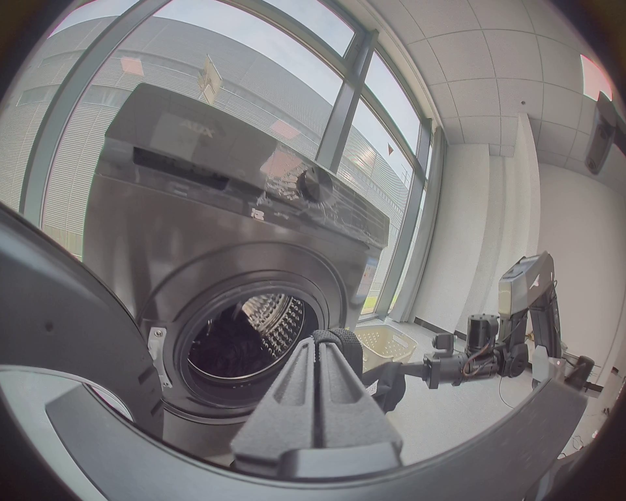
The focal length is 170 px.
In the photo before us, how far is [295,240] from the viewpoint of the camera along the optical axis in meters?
0.272

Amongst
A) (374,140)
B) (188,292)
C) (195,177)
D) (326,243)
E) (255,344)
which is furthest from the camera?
(374,140)

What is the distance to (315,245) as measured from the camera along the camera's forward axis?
0.984 ft

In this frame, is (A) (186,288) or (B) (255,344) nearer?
(A) (186,288)

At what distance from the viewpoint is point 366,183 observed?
1.337 m

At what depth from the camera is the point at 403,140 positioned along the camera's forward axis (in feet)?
4.737

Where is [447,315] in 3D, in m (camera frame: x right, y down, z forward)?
(1.771, 0.868, 1.762)

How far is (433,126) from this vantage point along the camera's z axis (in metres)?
1.783

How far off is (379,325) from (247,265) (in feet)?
3.101

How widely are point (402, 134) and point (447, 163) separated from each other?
3.910 ft

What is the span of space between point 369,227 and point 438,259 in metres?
2.179

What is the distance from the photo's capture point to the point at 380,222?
0.422 meters

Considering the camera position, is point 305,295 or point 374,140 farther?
point 374,140

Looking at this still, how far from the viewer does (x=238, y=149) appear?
0.599 ft

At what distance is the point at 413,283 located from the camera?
189.2 centimetres

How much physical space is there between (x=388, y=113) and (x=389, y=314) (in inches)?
89.13

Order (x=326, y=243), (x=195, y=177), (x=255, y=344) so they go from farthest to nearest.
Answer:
1. (x=255, y=344)
2. (x=326, y=243)
3. (x=195, y=177)

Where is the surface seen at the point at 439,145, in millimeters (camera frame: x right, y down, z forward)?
(1791, -1474, 1784)

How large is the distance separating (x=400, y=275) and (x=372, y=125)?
1.644m

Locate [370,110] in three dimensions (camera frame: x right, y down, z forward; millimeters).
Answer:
(503, -1223, 1168)

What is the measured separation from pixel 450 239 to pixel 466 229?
10.42 inches

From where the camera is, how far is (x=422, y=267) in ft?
6.335

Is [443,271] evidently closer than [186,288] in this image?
No
